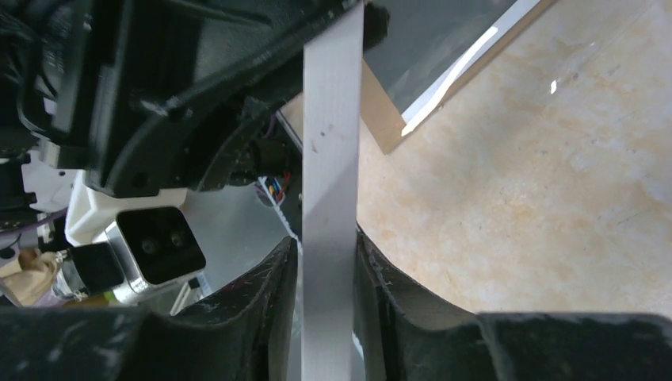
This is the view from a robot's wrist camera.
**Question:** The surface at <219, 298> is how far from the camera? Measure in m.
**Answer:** 0.081 m

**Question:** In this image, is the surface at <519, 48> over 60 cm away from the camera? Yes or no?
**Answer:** no

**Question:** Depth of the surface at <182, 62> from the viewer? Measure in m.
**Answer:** 0.130 m

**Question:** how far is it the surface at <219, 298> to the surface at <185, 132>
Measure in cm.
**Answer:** 8.2 cm

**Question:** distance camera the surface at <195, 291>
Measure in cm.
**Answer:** 84.5 cm

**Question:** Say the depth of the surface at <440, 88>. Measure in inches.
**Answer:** 15.0 in

